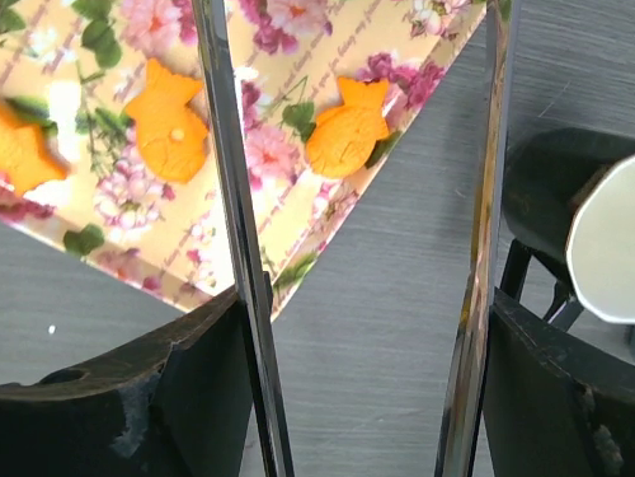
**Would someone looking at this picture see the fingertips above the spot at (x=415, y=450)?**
yes

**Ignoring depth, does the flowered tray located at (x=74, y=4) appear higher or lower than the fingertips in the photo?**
higher

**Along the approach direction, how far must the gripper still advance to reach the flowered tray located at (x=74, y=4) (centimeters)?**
roughly 16.2 cm

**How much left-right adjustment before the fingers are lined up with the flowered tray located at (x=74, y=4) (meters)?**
left: 0.149 m

